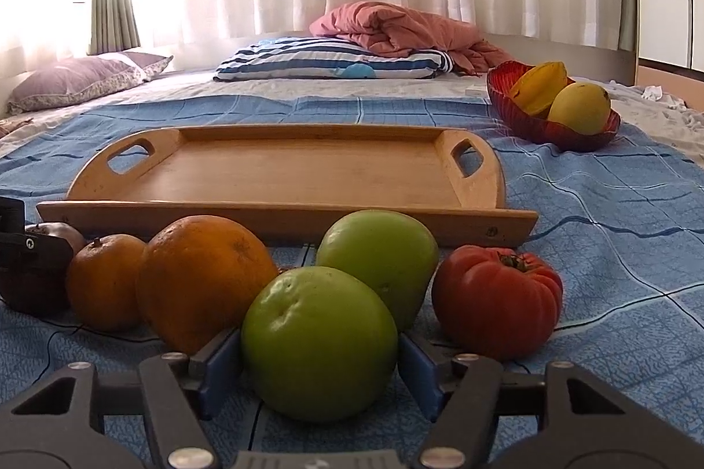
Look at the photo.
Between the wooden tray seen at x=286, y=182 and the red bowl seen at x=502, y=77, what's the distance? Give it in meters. 0.430 metres
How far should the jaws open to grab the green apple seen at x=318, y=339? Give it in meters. 0.048 metres
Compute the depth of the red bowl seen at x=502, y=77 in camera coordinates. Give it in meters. 0.596 metres
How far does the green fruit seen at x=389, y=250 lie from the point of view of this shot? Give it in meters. 0.182 metres
